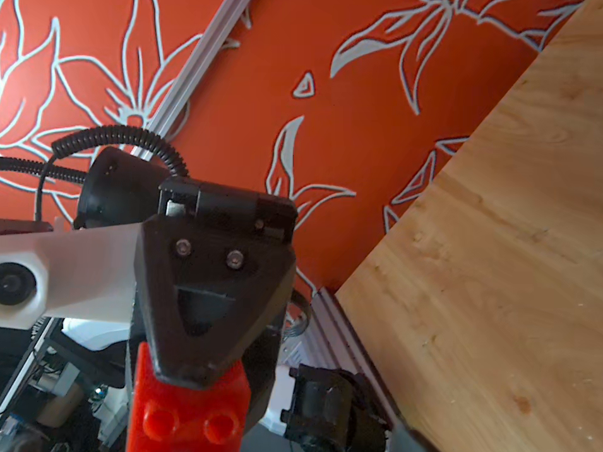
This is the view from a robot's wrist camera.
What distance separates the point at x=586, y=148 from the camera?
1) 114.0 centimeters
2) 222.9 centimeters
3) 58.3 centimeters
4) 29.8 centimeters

3

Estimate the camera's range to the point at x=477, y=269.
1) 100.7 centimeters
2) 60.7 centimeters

2

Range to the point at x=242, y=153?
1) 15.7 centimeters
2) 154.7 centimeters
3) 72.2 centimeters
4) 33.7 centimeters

3

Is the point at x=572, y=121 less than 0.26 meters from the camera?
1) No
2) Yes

1

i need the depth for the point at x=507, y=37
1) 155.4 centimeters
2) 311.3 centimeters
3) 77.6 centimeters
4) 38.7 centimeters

3

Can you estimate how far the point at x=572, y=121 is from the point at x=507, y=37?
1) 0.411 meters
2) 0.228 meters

2

